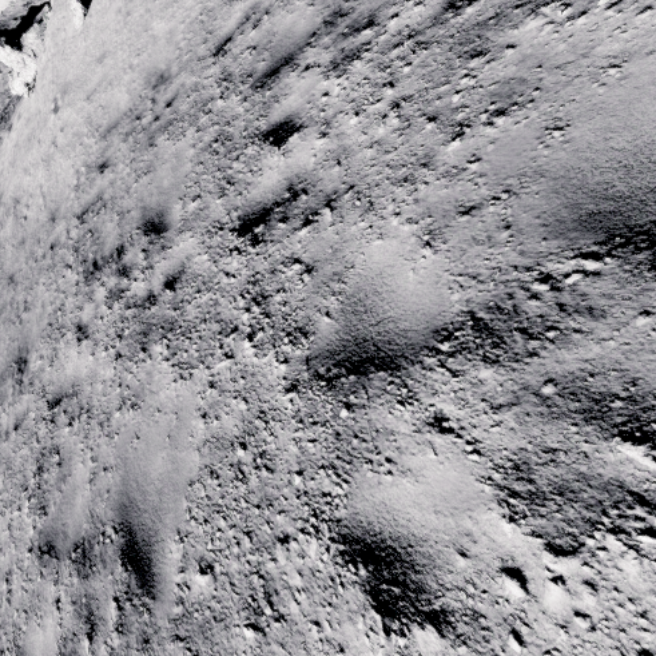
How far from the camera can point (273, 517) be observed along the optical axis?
2629mm

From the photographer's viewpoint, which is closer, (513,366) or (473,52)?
(513,366)

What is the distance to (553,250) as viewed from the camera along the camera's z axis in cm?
205

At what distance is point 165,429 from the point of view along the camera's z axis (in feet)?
12.6

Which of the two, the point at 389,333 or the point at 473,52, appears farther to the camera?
the point at 473,52

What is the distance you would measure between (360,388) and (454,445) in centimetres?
69

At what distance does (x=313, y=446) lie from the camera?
262 cm

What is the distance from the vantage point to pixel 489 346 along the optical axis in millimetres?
2085

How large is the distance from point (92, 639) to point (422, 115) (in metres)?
4.79

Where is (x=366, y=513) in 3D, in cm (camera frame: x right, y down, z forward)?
(20, 97, 220)

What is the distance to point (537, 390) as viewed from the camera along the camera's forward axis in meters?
1.86

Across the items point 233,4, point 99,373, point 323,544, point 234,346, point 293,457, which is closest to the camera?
point 323,544

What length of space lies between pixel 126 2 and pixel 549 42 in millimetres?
11989

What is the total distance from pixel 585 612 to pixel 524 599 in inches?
8.1

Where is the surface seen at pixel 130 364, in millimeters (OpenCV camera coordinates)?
(-2273, 423, 4847)

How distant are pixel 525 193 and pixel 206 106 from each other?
536 cm

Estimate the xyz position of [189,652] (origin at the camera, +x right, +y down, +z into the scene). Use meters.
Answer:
(-0.89, 2.07, 2.63)

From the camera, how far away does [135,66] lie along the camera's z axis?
9.14 m

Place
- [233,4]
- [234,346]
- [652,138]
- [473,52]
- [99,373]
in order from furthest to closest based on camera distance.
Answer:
[233,4] > [99,373] > [234,346] > [473,52] > [652,138]

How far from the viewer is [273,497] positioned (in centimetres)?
269

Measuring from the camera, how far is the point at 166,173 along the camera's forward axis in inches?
245

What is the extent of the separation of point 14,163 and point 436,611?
702 inches
